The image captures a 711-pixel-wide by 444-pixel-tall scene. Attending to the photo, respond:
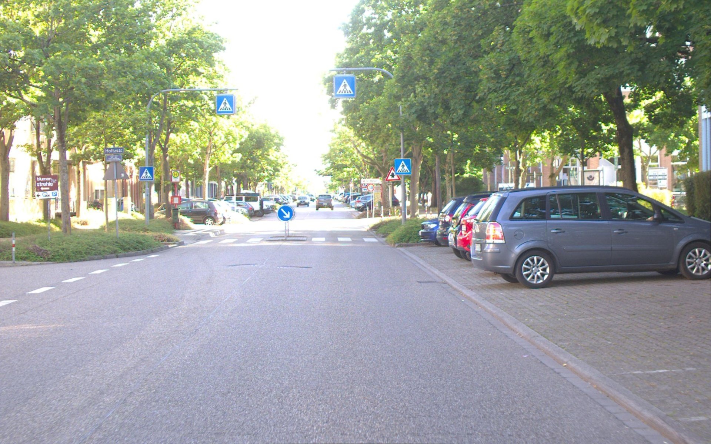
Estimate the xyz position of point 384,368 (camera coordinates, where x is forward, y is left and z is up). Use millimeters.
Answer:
(11748, -286, -1387)

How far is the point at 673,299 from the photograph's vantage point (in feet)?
58.0

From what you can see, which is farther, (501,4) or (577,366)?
(501,4)

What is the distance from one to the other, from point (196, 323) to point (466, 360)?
464 cm

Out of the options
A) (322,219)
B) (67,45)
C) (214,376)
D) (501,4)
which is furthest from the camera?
(322,219)

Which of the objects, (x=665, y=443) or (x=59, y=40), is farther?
(x=59, y=40)

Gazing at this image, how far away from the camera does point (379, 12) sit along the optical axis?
62.1 metres

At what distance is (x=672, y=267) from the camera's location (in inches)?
810

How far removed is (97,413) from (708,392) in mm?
4673

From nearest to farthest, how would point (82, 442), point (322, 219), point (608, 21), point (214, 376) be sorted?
point (82, 442) < point (214, 376) < point (608, 21) < point (322, 219)

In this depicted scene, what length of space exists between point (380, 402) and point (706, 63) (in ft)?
54.1

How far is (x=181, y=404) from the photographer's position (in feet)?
31.5

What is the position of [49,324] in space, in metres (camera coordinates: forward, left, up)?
(16.79, 4.02, -1.41)

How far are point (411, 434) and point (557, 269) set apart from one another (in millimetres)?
12230

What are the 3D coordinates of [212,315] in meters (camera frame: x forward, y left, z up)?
(16.97, 1.88, -1.31)

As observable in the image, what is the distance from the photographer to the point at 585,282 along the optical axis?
21.5m

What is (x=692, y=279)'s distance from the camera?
69.4 ft

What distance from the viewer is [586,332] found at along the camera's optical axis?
14246 mm

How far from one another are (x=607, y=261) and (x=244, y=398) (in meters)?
11.6

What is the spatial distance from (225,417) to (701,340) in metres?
6.00

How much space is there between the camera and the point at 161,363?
12.0 meters

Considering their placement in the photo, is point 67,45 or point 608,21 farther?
point 67,45

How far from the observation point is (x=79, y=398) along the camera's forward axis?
995 centimetres
